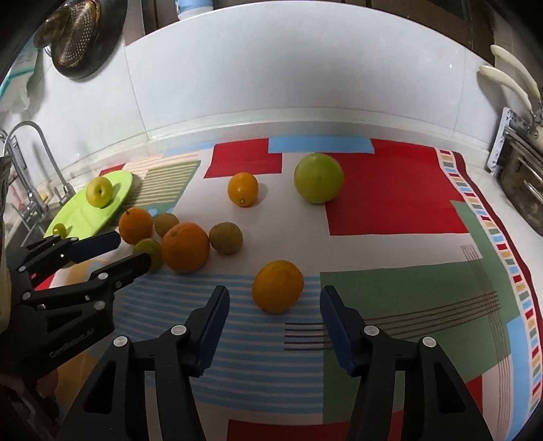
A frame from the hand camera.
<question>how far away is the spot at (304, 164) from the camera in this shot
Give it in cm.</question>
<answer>19.0</answer>
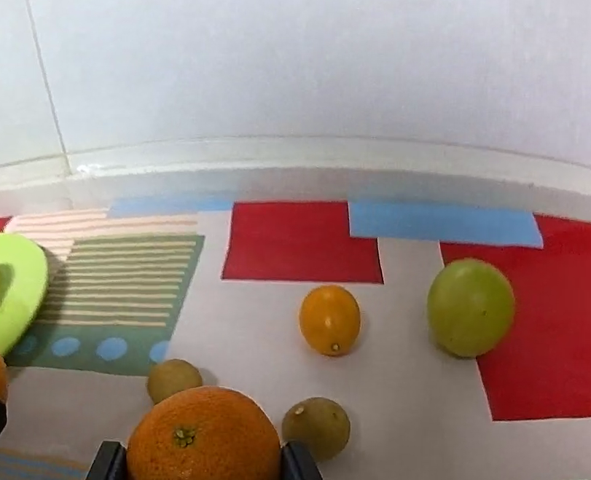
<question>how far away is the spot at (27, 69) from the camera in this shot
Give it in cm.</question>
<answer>30.7</answer>
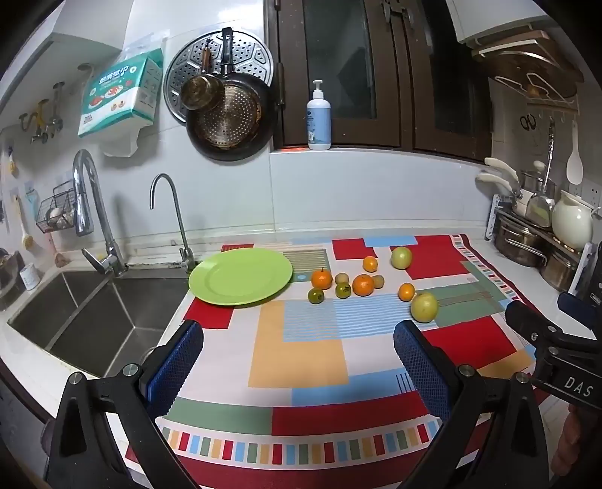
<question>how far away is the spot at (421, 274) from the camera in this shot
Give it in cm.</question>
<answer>46.6</answer>
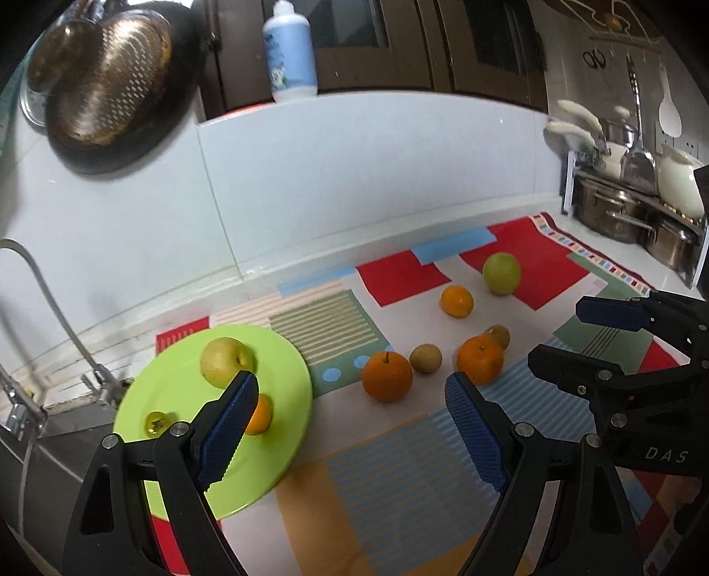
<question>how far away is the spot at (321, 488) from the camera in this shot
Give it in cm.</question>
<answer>15.4</answer>
